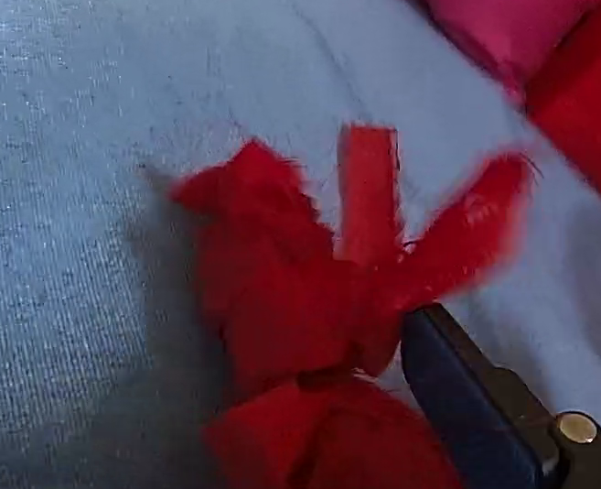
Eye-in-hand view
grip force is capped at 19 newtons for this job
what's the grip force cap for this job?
19 newtons
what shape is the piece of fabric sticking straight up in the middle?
a rectangular strip
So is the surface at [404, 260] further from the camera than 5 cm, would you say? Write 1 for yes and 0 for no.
1
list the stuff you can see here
red cloth, dark gripper jaw, pale fabric surface, pink and red material
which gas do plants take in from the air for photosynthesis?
carbon dioxide
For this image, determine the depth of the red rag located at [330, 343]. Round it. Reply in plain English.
I'd say 12 cm.
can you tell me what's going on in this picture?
a dark gripper jaw is next to a bunched-up piece of red cloth on a pale bluish-grey fabric surface, with pink and red material in the top right corner.
